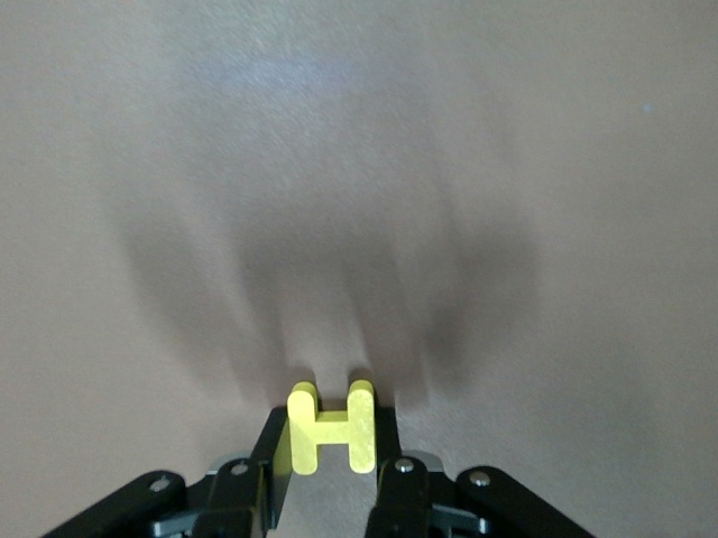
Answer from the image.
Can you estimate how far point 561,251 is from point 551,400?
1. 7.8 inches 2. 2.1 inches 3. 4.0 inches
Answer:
2
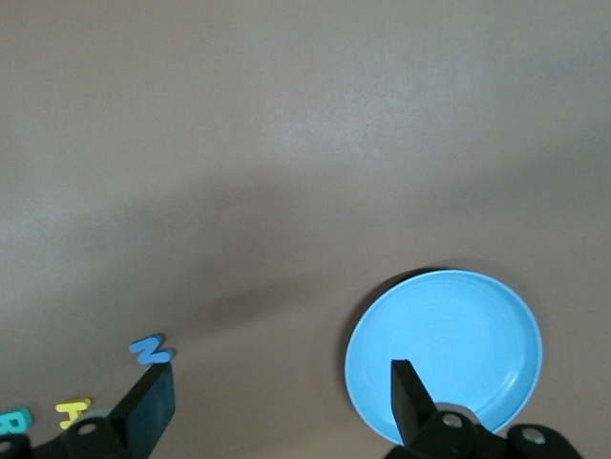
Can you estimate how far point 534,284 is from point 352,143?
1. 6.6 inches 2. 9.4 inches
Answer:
2
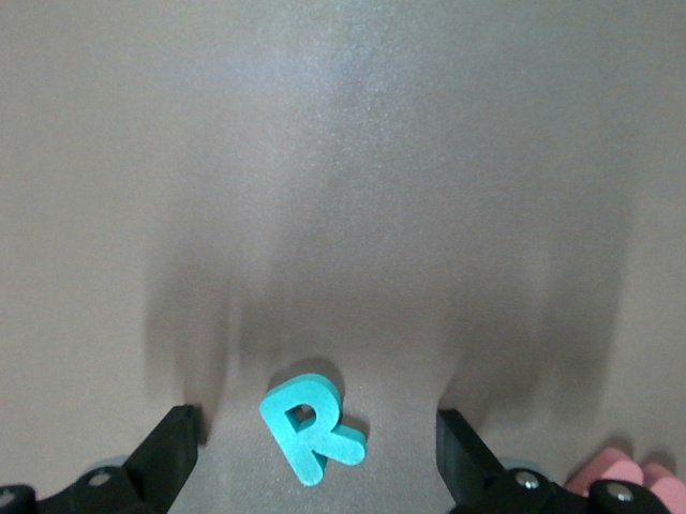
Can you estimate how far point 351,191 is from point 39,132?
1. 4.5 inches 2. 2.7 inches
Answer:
1
